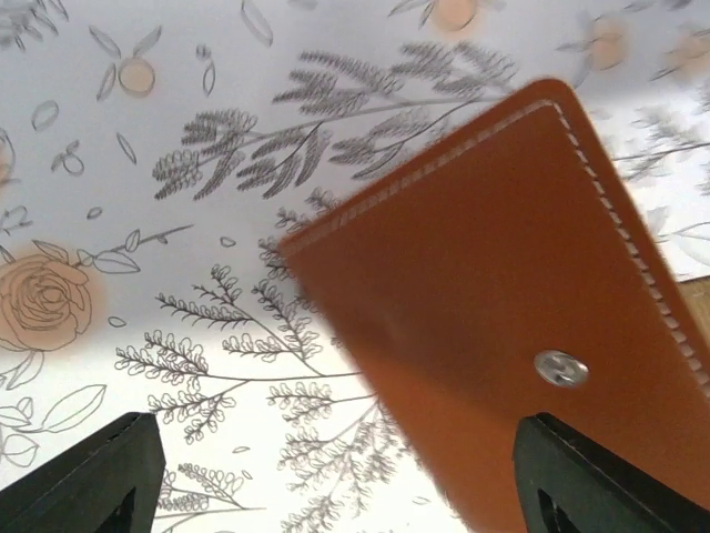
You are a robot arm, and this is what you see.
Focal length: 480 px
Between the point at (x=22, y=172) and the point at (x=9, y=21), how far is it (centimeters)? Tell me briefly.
3.8 cm or so.
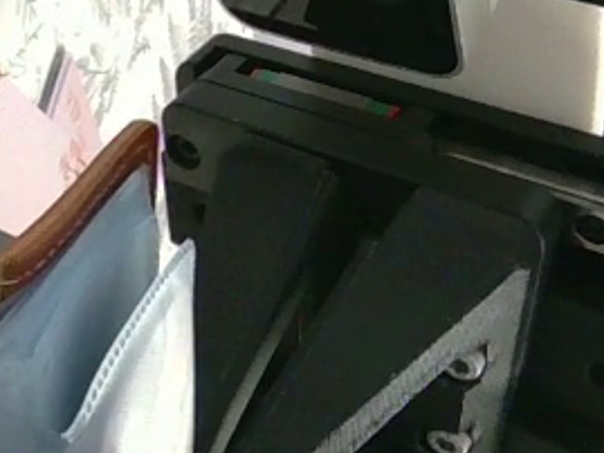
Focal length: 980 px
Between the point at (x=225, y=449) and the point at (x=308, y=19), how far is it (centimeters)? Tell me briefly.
6.9 cm or so.
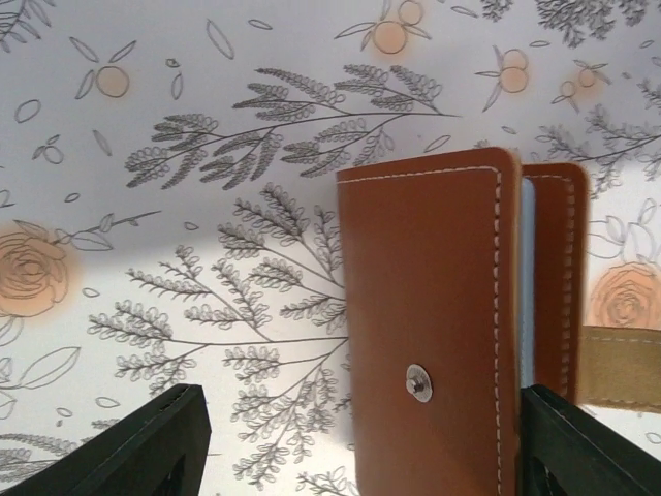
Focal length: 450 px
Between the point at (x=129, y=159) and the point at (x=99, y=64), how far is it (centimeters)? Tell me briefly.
2.9 cm or so.
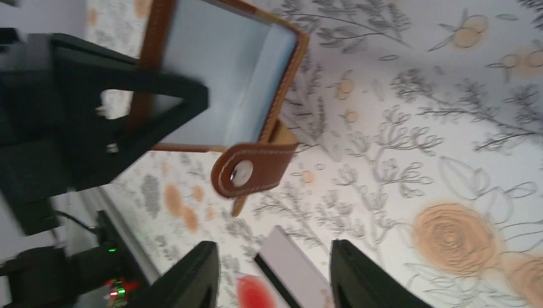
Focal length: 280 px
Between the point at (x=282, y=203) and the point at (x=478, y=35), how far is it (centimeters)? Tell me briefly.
16.2 cm or so.
